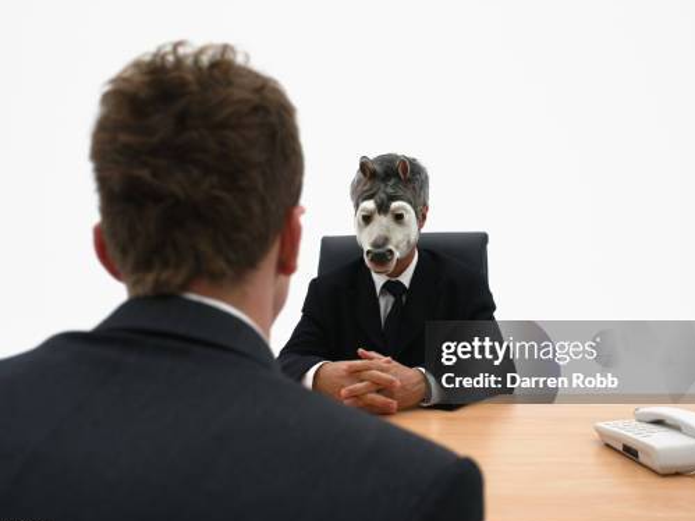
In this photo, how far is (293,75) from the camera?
3642 mm

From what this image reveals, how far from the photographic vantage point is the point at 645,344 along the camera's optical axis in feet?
6.84

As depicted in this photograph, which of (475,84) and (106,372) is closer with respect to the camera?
(106,372)

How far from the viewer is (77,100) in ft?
12.3

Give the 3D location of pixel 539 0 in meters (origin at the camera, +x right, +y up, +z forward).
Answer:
(1.02, 1.38, 3.49)

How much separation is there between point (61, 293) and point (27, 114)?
1.04 m

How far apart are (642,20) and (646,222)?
105cm

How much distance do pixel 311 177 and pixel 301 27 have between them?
2.72ft

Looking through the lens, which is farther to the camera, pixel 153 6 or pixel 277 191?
pixel 153 6

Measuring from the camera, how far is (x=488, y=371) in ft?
5.84

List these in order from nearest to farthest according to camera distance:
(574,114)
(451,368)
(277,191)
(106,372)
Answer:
(106,372) < (277,191) < (451,368) < (574,114)

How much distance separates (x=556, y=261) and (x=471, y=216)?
1.70 feet

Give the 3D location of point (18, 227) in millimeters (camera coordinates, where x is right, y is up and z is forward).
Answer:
(-1895, 189, 3787)

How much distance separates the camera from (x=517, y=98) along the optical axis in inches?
139

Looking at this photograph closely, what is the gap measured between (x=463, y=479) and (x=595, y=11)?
138 inches

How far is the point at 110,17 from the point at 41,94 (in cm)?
59

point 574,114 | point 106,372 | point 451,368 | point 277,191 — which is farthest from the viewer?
point 574,114

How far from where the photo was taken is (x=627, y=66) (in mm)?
3451

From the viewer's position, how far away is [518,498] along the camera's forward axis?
3.62ft

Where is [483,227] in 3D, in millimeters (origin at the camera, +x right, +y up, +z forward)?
(743, 178, 3572)

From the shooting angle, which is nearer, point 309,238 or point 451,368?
point 451,368

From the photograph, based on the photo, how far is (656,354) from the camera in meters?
2.06

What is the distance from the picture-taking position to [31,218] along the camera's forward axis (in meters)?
3.78
